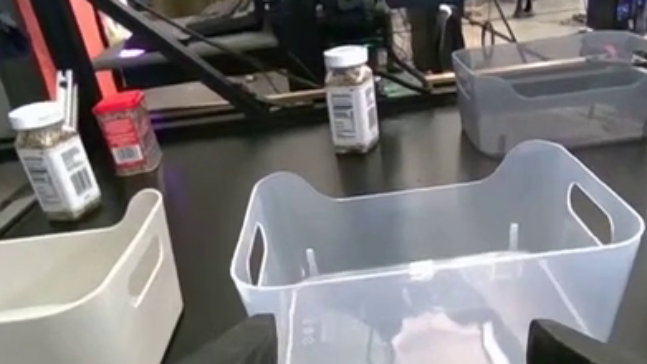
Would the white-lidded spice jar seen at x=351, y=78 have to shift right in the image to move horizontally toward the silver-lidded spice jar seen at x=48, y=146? No.
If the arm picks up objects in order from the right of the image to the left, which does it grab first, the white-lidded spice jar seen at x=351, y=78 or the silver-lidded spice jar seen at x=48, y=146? The white-lidded spice jar.
